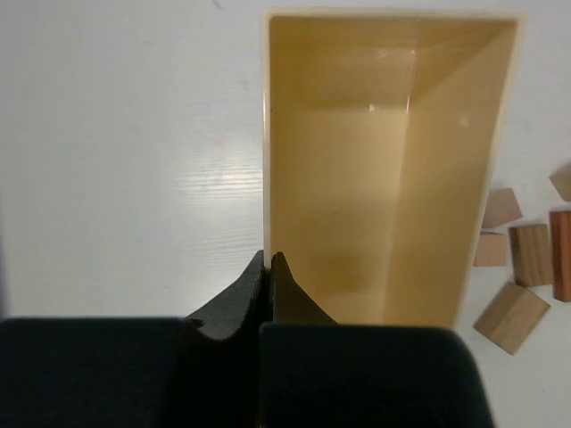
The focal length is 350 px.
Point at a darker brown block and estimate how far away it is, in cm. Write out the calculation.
Location: (559, 218)
Endpoints: (560, 211), (560, 300)
Apparent size = 300 - 211 = 89 px
Actual size ~ 8.7 cm
Distance from the camera = focal length * actual size / apparent size = 350 * 8.7 / 89 = 34.2 cm
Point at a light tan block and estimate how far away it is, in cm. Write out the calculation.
Location: (514, 312)
Endpoints: (492, 341), (530, 291)
Apparent size = sqrt((530 - 492)**2 + (341 - 291)**2) = 63 px
Actual size ~ 5.8 cm
Distance from the camera = focal length * actual size / apparent size = 350 * 5.8 / 63 = 32.2 cm
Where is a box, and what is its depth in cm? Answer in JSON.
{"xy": [385, 98], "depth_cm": 17.2}
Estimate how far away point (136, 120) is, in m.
0.361
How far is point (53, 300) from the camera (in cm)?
37.1
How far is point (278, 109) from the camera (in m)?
0.165
